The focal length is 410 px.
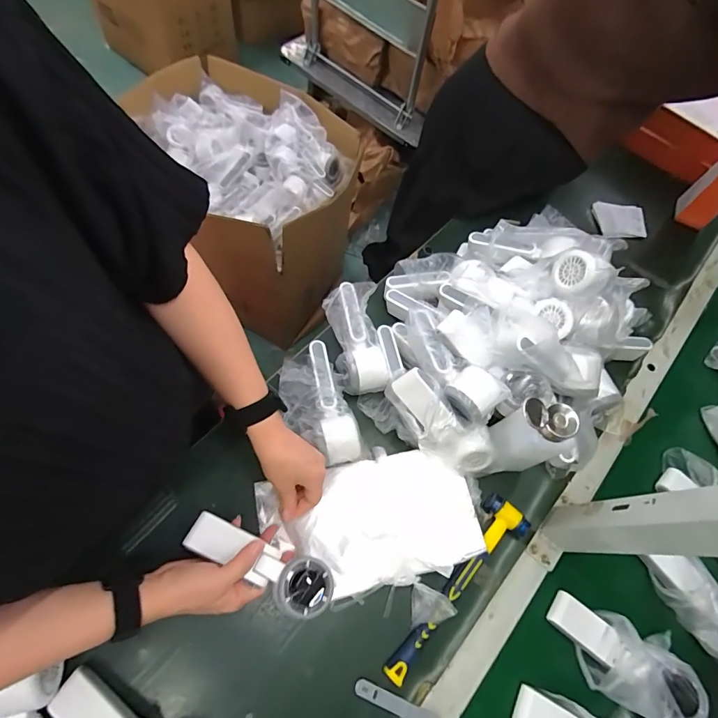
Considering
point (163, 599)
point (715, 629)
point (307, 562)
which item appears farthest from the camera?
point (715, 629)

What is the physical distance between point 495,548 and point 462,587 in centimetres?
6.8

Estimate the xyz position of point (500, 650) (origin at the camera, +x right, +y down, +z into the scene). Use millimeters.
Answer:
(173, 356, 507)

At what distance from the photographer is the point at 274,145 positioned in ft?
3.366

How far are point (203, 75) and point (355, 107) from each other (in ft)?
2.475

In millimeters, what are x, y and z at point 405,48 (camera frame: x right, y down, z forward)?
(164, -1099, 1468)

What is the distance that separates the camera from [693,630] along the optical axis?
0.530 m

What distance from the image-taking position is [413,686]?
0.469 meters

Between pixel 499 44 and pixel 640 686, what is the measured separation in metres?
0.881

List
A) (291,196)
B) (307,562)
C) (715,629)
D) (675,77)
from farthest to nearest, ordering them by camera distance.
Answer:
(291,196) > (675,77) > (715,629) > (307,562)

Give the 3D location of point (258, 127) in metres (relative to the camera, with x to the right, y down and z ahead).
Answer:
(-0.261, -0.602, 1.080)

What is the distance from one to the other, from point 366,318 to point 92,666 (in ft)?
1.689

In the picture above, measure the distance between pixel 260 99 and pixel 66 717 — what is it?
1.297 m

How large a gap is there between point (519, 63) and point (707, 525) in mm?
644

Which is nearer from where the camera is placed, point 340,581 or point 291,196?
point 340,581

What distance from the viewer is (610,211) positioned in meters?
0.865

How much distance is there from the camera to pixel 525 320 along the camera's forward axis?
0.564 metres

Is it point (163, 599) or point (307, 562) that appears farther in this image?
point (307, 562)

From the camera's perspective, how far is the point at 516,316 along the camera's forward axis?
1.869 ft

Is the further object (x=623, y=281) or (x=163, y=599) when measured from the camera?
(x=623, y=281)

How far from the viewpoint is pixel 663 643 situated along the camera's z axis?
51.1 centimetres

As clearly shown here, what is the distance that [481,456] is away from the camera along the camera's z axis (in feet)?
1.747

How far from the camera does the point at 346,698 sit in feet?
1.531
